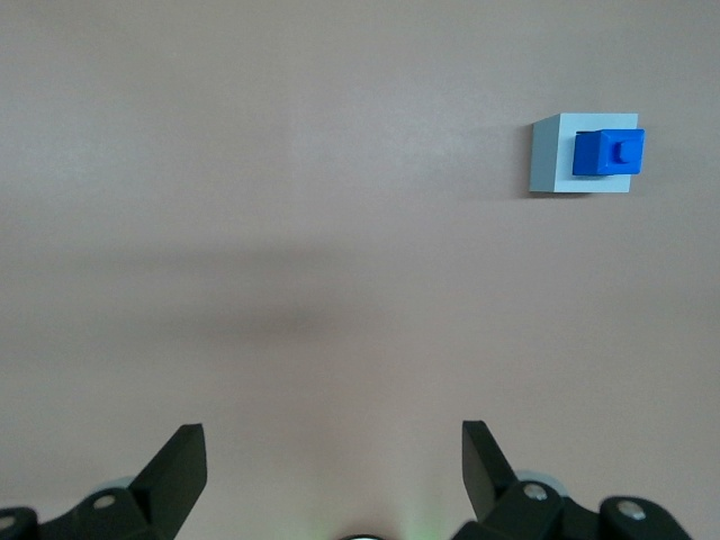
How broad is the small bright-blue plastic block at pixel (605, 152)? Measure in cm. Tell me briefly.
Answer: Around 5 cm, I'd say.
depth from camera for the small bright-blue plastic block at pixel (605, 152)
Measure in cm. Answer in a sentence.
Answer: It's about 46 cm away.
